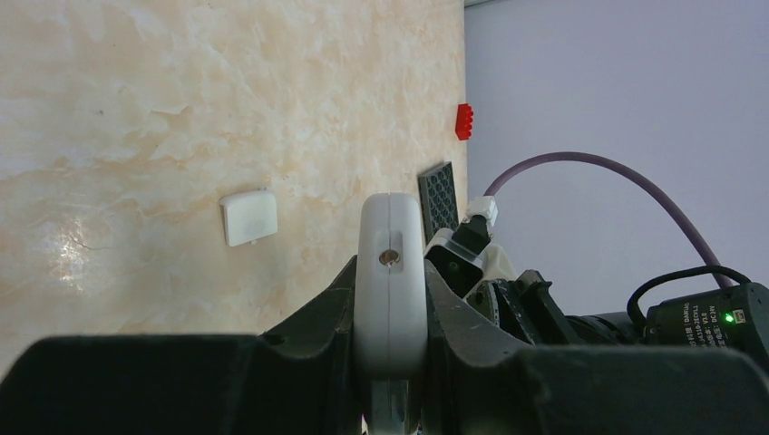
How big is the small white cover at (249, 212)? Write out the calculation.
Actual size ~ 3.8 cm
Edge pixels: (245, 192), (255, 241)
Apparent size = sqrt((255 - 245)**2 + (241 - 192)**2) = 50 px
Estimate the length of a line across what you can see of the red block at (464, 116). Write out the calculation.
Actual size ~ 7.2 cm
Edge pixels: (462, 141), (466, 104)
Apparent size = sqrt((466 - 462)**2 + (141 - 104)**2) = 37 px
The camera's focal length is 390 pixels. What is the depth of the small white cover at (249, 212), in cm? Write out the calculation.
Distance from the camera = focal length * actual size / apparent size = 390 * 3.8 / 50 = 29.6 cm
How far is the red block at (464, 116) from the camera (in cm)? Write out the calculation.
Distance from the camera = focal length * actual size / apparent size = 390 * 7.2 / 37 = 75.9 cm
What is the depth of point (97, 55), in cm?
20.4
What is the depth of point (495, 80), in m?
0.848
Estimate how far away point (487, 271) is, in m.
0.266
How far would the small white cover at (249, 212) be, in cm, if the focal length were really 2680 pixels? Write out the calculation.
Distance from the camera = focal length * actual size / apparent size = 2680 * 3.8 / 50 = 203.7 cm
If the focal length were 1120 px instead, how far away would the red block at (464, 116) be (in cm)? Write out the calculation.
Distance from the camera = focal length * actual size / apparent size = 1120 * 7.2 / 37 = 217.9 cm
